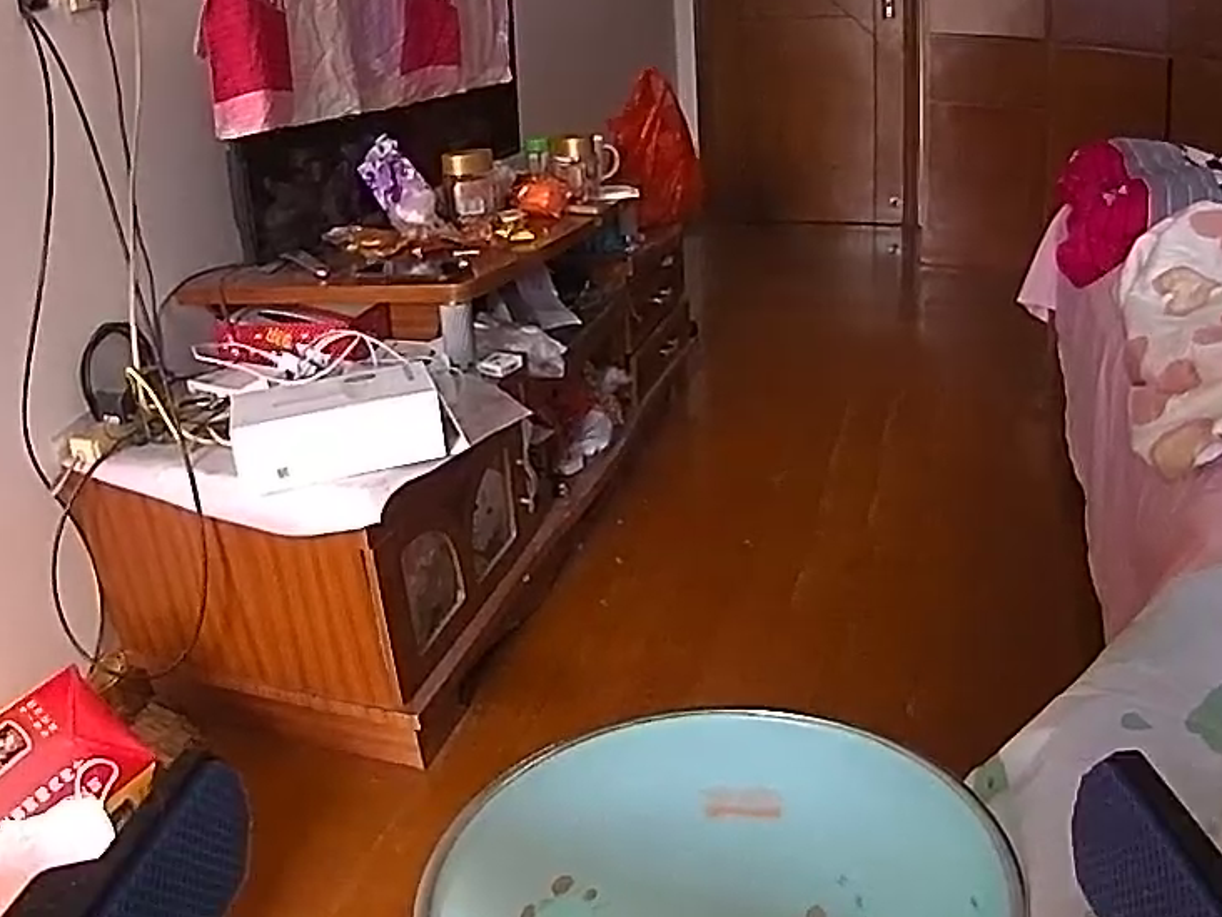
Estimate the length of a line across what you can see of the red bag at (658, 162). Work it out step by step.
Actual size ≈ 30.8 cm
Opposite edges: (634, 89), (678, 222)
Size in pixels = √((678 − 634)² + (222 − 89)²) = 140 px
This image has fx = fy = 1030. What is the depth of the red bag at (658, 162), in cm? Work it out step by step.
Depth = focal length × actual size ÷ size in pixels = 1030 × 30.8 ÷ 140 = 226.6 cm
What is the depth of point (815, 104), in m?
3.923
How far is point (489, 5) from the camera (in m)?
1.878
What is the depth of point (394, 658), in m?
1.206
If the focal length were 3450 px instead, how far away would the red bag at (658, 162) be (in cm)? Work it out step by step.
Depth = focal length × actual size ÷ size in pixels = 3450 × 30.8 ÷ 140 = 759.0 cm
